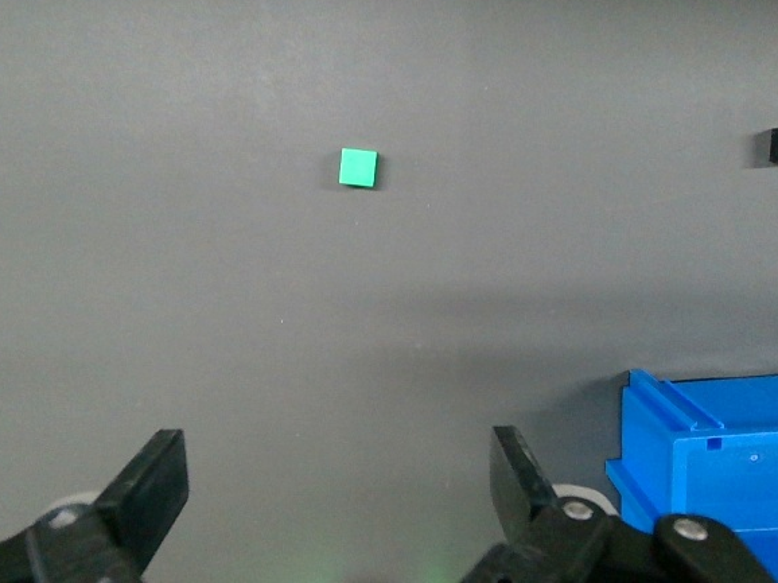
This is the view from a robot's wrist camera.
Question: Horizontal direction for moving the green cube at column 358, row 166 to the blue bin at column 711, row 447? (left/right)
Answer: Right.

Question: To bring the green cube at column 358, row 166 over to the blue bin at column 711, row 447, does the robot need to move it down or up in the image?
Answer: Down.

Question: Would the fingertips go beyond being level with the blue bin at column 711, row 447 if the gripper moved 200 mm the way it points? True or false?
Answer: False.

